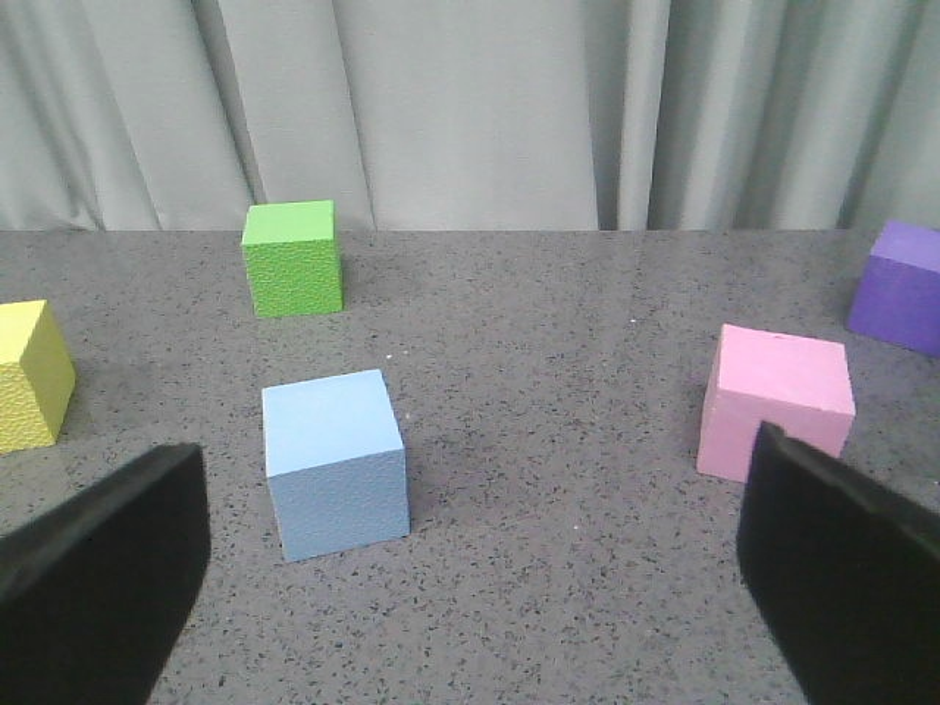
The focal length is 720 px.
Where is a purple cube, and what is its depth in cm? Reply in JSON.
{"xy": [896, 309], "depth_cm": 47.4}
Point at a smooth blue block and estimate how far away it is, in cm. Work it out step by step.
Location: (334, 448)
Opposite edges: (318, 379), (352, 547)
Span in the image = sqrt((352 - 318)^2 + (547 - 379)^2) = 171 px
Actual span ≈ 8.3 cm
Depth = focal length * actual span / span in the image = 720 * 8.3 / 171 = 34.9 cm
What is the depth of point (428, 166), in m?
0.609
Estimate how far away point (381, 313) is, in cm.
52.3
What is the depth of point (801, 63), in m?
0.595
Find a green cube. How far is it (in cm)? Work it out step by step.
Location: (288, 238)
Opposite edges: (287, 204), (295, 314)
Span in the image = sqrt((295 - 287)^2 + (314 - 204)^2) = 110 px
Actual span ≈ 8.1 cm
Depth = focal length * actual span / span in the image = 720 * 8.1 / 110 = 53.0 cm
